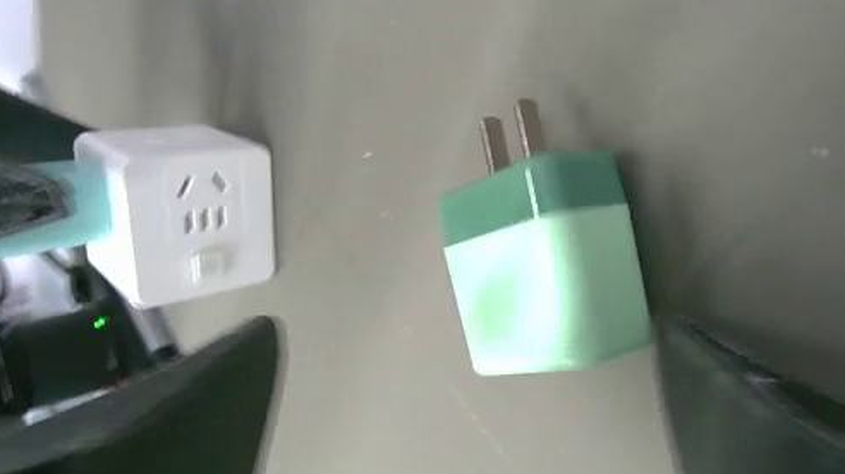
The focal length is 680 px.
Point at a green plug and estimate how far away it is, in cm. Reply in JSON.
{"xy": [547, 260], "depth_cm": 14.0}
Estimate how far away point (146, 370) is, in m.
0.465
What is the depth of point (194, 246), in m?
0.264
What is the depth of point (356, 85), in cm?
22.6
